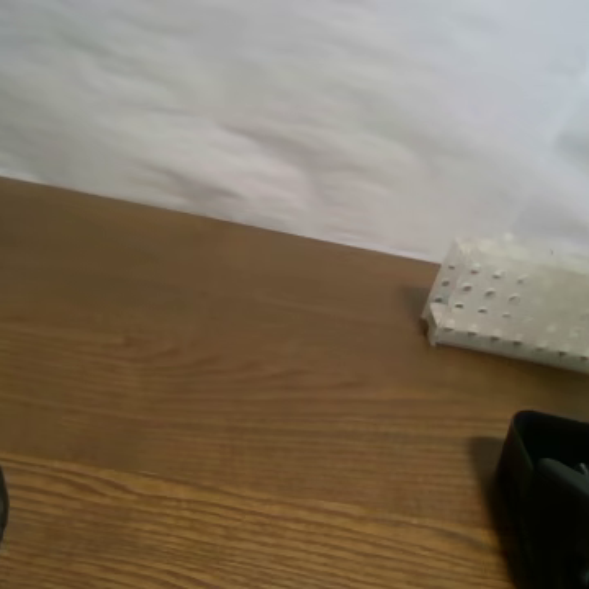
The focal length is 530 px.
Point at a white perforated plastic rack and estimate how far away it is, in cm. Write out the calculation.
Pixel: (530, 305)
Edges: (530, 360), (551, 256)
Size in the image = sqrt((551 - 530)^2 + (360 - 256)^2) = 106 px
Real size ≈ 9.8 cm
Depth = focal length * real size / size in the image = 530 * 9.8 / 106 = 49.0 cm
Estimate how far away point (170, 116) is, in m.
0.579
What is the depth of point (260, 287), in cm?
51.7
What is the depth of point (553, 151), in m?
0.578
